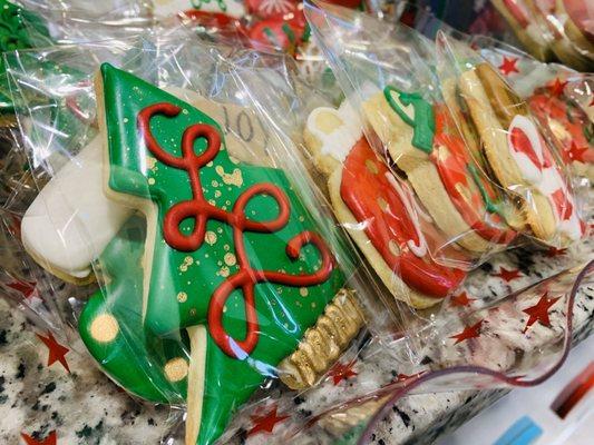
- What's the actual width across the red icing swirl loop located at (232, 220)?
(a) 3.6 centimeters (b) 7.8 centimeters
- (a)
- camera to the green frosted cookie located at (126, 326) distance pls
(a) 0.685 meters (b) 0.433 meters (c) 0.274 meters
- (c)
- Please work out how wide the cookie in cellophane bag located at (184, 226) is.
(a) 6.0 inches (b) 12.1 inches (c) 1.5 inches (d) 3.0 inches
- (d)
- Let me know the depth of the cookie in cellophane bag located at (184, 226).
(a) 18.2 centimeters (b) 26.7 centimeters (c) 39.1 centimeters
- (b)
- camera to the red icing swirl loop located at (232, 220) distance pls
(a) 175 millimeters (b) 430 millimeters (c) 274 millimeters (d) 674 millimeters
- (c)
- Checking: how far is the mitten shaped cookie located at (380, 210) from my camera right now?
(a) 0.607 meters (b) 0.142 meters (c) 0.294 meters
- (c)
